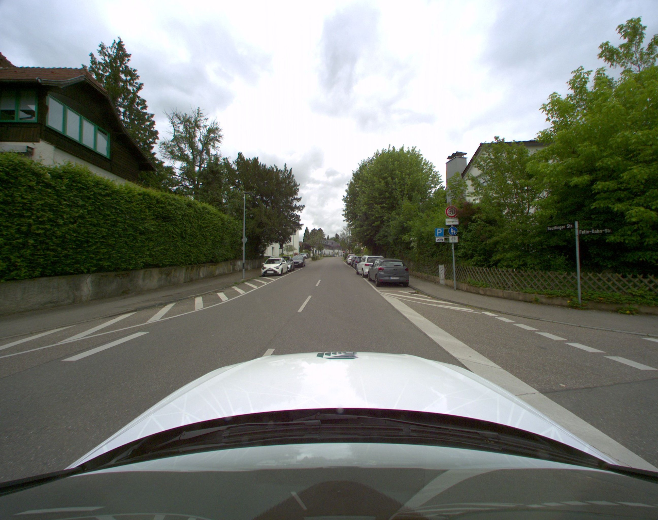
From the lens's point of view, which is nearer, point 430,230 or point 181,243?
point 181,243

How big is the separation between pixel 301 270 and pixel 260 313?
1892cm

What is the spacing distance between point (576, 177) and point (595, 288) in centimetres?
358

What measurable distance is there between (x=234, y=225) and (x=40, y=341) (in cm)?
1607

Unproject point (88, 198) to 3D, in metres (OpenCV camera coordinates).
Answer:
(-8.74, -2.12, 8.76)

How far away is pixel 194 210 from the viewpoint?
14.3 metres

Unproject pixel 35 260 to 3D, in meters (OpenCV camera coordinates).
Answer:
(-9.13, 0.06, 7.54)

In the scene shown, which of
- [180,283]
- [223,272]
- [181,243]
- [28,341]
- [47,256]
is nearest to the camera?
[28,341]

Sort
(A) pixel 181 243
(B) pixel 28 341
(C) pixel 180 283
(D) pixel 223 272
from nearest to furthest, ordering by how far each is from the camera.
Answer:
(B) pixel 28 341
(A) pixel 181 243
(C) pixel 180 283
(D) pixel 223 272

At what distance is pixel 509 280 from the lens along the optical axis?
9.35 metres

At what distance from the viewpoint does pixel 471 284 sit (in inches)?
429

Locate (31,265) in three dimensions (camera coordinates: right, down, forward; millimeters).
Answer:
(-9226, 209, 7520)

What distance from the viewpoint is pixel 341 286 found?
1285cm

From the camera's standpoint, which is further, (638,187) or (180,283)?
(180,283)

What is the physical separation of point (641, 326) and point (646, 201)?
11.4ft

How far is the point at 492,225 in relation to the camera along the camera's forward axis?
12029mm

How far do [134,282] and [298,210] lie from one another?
2160 centimetres

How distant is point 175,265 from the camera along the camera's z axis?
13766mm

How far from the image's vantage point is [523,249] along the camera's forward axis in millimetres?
10169

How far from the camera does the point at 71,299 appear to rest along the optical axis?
8579mm

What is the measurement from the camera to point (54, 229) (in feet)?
25.6

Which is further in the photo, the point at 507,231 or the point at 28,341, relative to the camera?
the point at 507,231

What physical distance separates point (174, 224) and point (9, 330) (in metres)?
7.35
